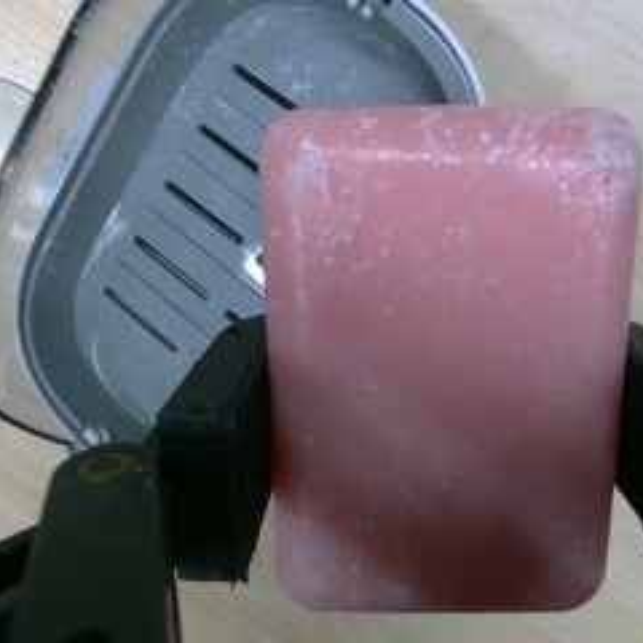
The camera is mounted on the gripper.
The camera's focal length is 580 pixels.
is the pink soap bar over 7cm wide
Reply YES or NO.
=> NO
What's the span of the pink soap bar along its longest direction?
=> Estimated 7.0cm.
